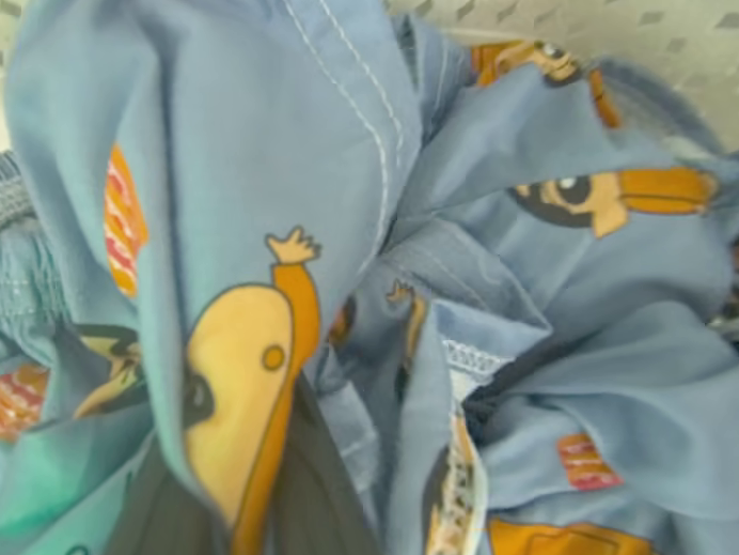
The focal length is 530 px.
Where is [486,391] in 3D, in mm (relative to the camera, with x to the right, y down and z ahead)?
(26, 26, 131)

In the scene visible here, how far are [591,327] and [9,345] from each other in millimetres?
119

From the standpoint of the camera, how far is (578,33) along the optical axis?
148mm

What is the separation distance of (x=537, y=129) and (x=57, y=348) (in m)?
0.115

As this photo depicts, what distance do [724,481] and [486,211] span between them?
68 mm

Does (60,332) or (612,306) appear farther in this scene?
(612,306)

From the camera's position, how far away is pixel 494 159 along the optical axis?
0.132 meters

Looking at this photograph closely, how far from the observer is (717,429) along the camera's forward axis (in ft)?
0.372

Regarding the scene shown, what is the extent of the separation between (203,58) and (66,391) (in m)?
0.063

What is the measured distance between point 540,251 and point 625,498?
0.053m

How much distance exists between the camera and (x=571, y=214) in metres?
0.126

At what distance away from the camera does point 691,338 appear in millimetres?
117

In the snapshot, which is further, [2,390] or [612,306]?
[612,306]

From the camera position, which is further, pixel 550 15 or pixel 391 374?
pixel 550 15

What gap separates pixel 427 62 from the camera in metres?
0.139

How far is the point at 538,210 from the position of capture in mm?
128

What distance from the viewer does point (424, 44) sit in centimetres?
13.9

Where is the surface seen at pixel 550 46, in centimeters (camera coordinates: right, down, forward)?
(4.4, -5.7, 13.9)

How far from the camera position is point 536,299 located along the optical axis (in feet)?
0.418

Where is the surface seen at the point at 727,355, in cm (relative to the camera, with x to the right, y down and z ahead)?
(6.8, 1.5, 11.6)

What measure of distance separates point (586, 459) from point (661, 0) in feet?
0.352
